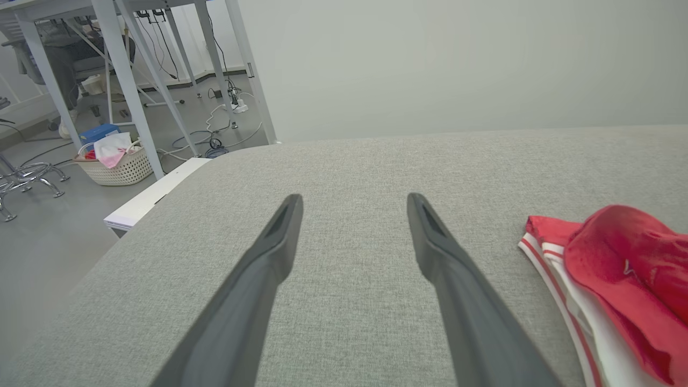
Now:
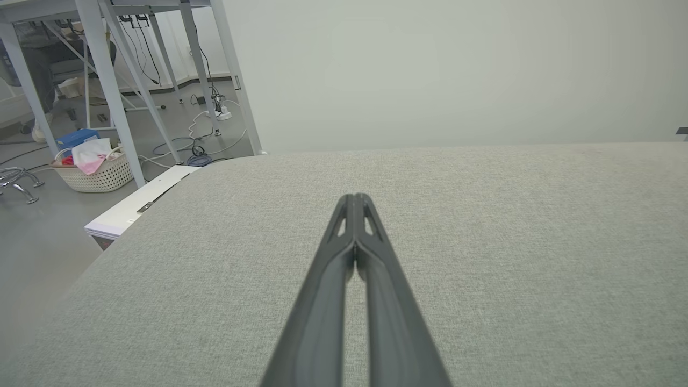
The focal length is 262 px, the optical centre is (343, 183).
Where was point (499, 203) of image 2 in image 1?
[542, 192]
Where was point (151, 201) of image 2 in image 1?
[167, 193]
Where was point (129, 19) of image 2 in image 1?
[146, 14]
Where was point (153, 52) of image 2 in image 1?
[170, 47]
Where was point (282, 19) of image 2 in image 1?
[295, 0]
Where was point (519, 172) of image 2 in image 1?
[563, 157]
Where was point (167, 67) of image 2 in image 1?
[184, 62]
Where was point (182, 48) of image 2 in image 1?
[198, 42]
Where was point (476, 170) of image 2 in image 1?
[512, 155]
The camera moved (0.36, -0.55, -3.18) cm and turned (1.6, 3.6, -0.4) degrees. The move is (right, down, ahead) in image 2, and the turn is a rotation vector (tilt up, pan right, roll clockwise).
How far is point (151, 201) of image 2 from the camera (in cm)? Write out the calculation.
Same point in image 1: (167, 193)
Lens distortion: small
Corrected for the turn = (167, 193) rotated by (-1.6, -3.6, 0.4) degrees = (142, 200)
Disparity in x = 142 - 151 = -9 px, too small to triangulate
Depth ≈ 73.4 cm
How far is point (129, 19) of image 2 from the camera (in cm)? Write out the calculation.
Same point in image 1: (146, 14)
Lens distortion: too large to triangulate
Depth ≈ 189.8 cm
